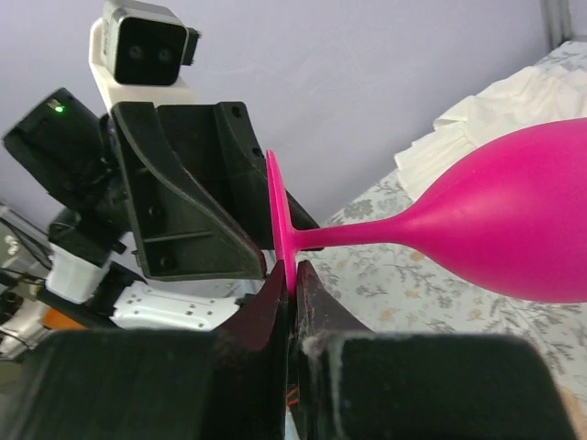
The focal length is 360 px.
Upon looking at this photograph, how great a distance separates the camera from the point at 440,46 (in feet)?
2.202

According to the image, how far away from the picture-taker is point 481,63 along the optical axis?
2.345ft

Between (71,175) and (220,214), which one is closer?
(220,214)

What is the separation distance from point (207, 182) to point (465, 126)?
0.521 m

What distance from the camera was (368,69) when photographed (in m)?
0.650

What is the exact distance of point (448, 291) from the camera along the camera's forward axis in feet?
1.563

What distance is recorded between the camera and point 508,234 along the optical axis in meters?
0.127

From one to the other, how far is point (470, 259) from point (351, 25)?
1.919 feet

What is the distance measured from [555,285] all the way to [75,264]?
42.5 centimetres

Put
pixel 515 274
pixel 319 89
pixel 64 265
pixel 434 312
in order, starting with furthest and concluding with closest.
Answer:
1. pixel 319 89
2. pixel 434 312
3. pixel 64 265
4. pixel 515 274

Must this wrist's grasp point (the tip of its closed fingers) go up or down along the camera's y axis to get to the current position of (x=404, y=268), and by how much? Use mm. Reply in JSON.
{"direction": "down", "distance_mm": 47}

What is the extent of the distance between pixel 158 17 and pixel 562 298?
0.242 m

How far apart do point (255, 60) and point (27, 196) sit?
0.439 m

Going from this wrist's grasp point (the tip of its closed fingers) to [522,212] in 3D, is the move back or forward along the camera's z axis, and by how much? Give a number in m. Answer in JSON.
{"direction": "back", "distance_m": 0.024}

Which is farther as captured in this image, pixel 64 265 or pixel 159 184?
pixel 64 265

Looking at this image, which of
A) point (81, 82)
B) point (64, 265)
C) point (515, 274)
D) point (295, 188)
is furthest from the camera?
point (295, 188)

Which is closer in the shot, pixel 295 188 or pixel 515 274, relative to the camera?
pixel 515 274

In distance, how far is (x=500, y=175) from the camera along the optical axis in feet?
0.426

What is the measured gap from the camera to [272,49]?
58.5 cm

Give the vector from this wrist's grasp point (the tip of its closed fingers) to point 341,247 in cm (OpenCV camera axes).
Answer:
(8.1, 2.4, 49.5)

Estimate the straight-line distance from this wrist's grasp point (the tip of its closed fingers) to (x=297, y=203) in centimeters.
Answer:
6.4

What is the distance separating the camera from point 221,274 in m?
0.179

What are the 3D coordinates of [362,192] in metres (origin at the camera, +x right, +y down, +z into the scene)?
(0.142, -0.067, 0.773)

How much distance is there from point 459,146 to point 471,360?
2.045 feet

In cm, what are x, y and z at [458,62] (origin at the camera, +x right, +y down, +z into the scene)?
(31.7, -31.7, 69.8)

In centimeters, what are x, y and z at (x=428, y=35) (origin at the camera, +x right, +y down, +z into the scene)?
(24.3, -34.7, 65.4)

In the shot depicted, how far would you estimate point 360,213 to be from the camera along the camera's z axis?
0.680m
